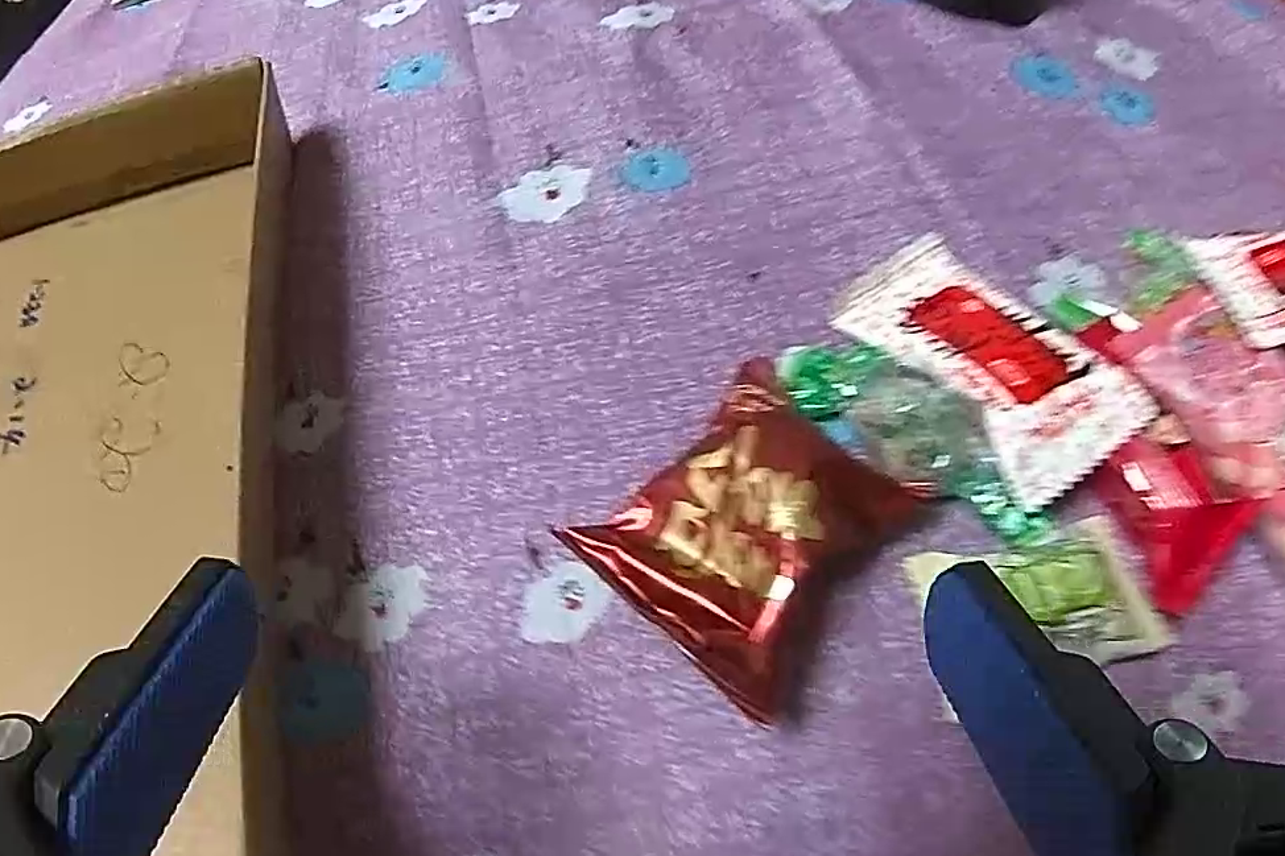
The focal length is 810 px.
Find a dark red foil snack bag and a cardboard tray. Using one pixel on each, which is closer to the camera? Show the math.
Dark red foil snack bag: pixel (718, 548), depth ≈ 14.2 cm
Cardboard tray: pixel (21, 405), depth ≈ 20.0 cm
Compare the depths: 14.2 < 20.0
Closer: dark red foil snack bag
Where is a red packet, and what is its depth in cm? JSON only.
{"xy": [1054, 405], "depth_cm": 14.9}
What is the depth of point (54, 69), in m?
0.344
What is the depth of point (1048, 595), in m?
0.127
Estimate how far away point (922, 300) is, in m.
0.185
